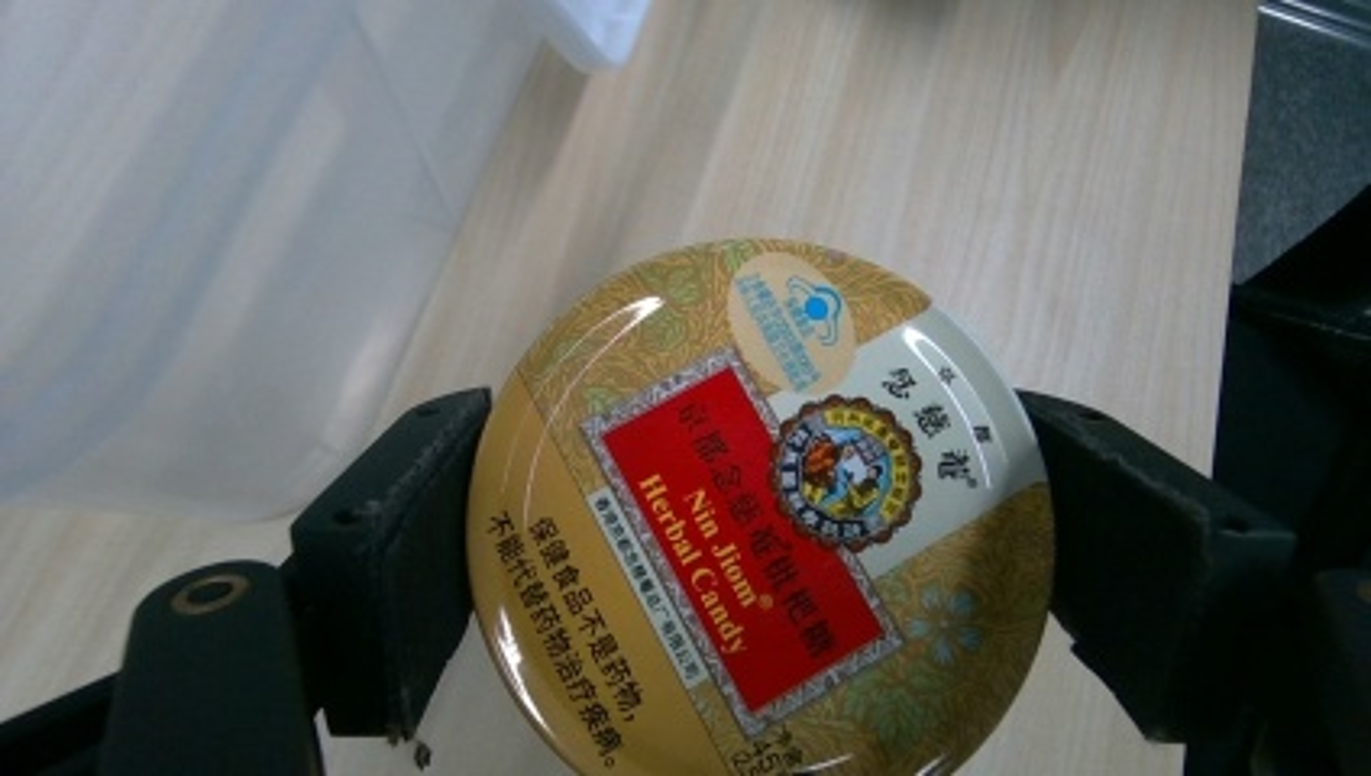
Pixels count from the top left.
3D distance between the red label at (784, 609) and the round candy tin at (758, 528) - 0.9 cm
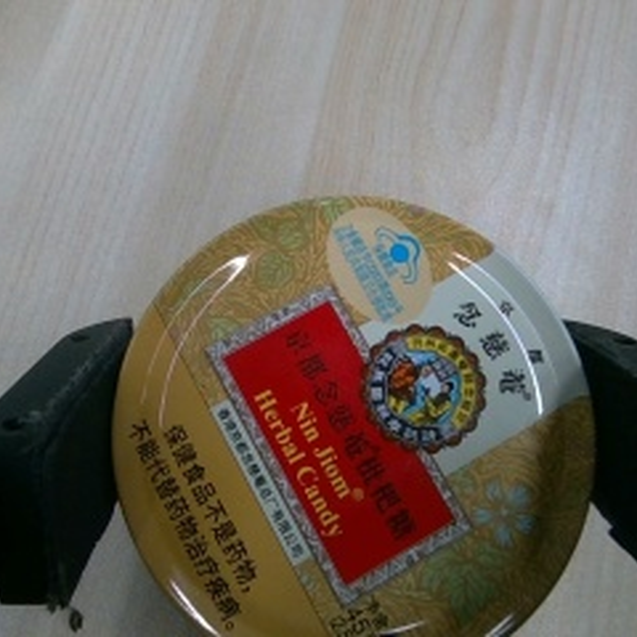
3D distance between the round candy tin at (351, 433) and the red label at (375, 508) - 1.0 cm
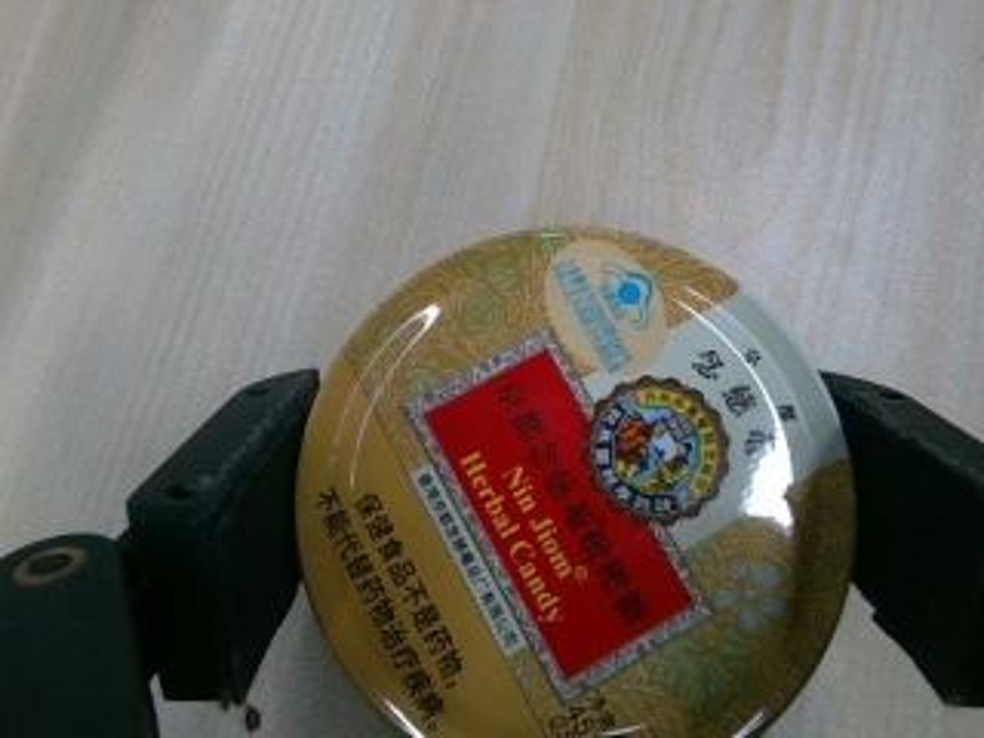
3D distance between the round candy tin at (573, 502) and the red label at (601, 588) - 1.4 cm
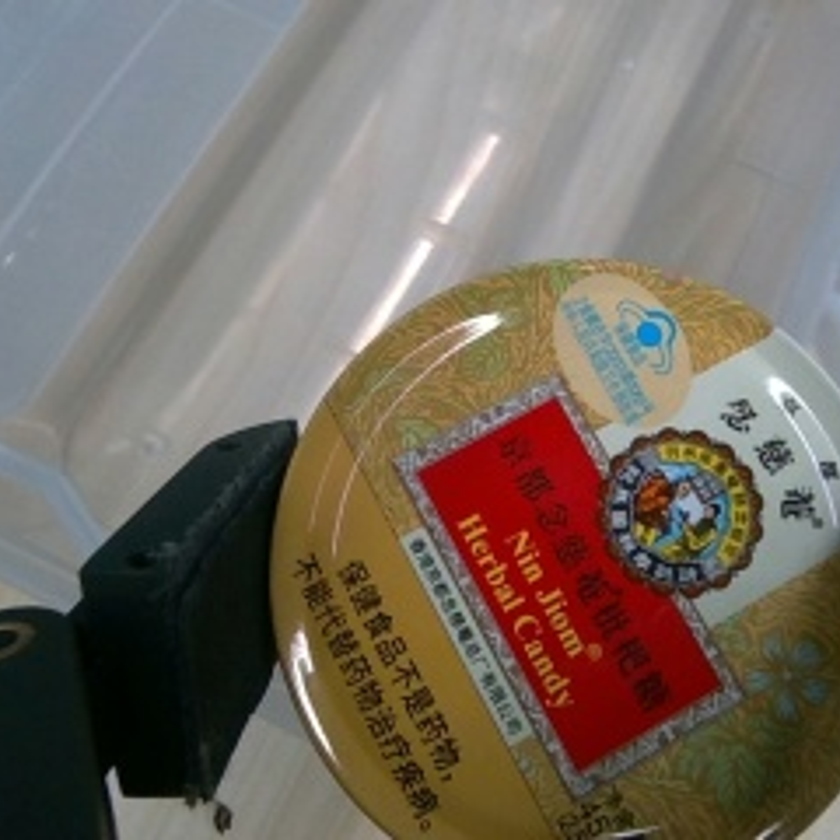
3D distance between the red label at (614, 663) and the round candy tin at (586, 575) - 0.9 cm
